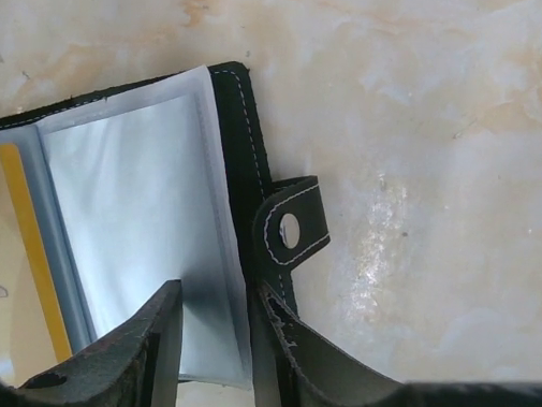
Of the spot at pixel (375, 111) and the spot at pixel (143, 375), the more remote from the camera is the spot at pixel (375, 111).
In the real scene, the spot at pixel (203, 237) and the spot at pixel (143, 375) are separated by 72 mm, point to point.
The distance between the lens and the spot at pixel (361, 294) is 167 mm.
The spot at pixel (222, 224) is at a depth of 144 mm.
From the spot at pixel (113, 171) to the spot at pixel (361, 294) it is 96 mm.
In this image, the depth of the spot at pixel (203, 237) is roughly 145 mm.
